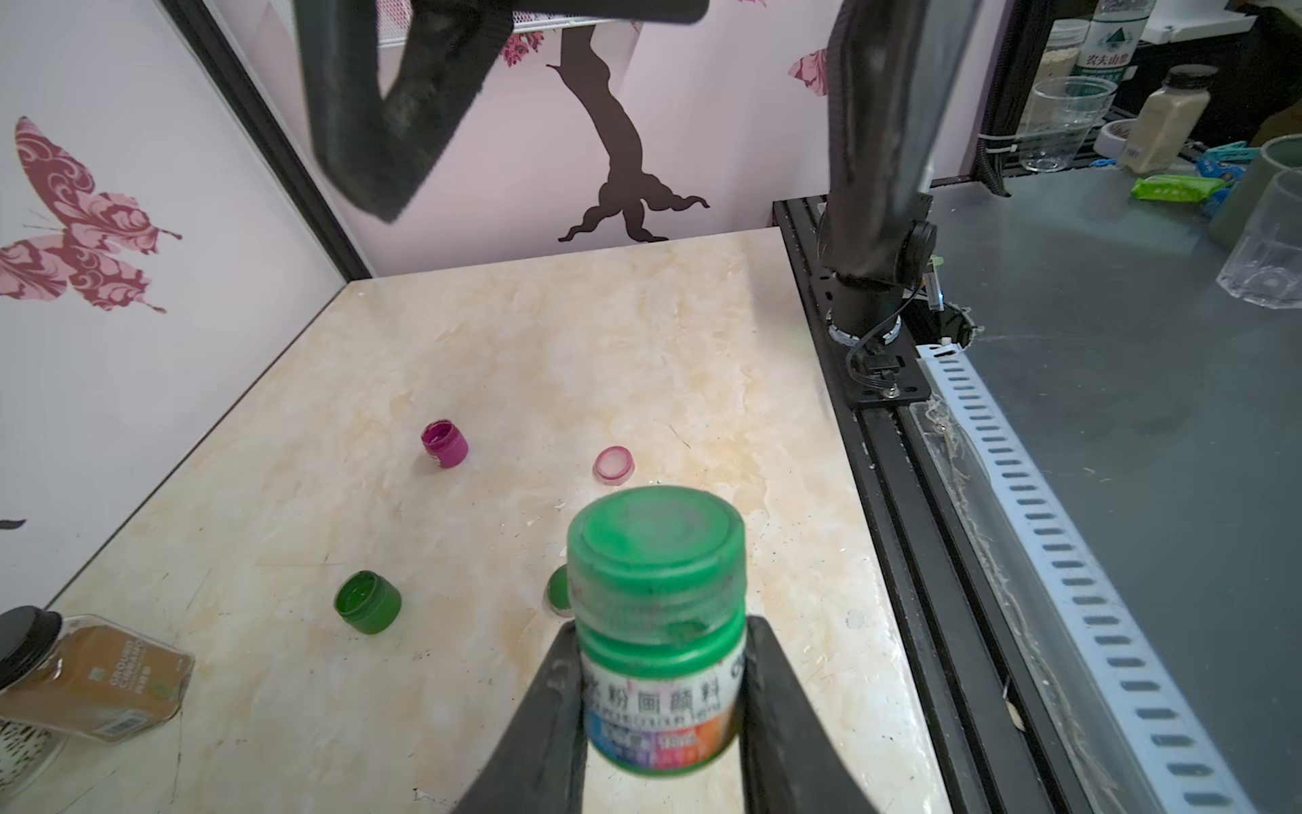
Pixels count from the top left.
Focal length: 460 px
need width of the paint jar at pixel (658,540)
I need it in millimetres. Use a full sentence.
From the image, the width of the paint jar at pixel (658,540) is estimated at 29 millimetres.

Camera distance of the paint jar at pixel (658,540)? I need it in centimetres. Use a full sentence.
From the lens, the paint jar at pixel (658,540) is about 8.0 centimetres away.

